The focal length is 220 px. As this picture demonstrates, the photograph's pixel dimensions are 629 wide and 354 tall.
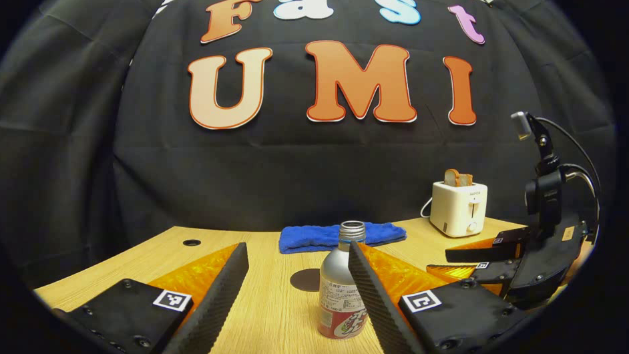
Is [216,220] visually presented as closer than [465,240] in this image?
No

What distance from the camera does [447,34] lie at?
23.51 inches

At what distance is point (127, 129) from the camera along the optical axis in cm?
54.4

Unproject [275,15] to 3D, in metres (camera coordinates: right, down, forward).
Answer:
(-0.125, -0.646, 0.539)

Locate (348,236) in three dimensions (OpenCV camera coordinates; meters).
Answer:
(0.032, 0.063, 0.188)

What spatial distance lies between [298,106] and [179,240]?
0.563 meters

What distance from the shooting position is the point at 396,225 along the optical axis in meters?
0.650

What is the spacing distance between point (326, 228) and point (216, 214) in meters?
0.350

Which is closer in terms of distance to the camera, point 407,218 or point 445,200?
point 445,200

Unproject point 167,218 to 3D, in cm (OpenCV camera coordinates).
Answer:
(-50.9, 18.3, 61.1)

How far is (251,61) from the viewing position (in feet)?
1.838

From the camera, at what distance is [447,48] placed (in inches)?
23.93

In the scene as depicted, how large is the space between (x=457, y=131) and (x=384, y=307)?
0.810 meters

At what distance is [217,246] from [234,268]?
0.447m

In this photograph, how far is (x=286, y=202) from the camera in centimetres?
64.1

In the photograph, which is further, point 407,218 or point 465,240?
point 407,218

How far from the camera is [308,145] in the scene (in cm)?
61.8

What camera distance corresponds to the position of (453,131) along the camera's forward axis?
2.156ft

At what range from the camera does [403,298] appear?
0.073 m

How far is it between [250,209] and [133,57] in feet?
2.857

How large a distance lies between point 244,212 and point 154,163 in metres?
0.367
